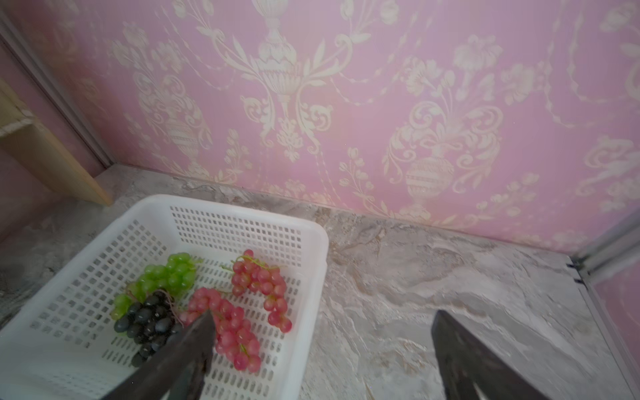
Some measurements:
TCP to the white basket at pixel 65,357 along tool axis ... 113 mm
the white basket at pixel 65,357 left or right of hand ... left
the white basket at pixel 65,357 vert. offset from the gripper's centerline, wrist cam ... down 226 mm
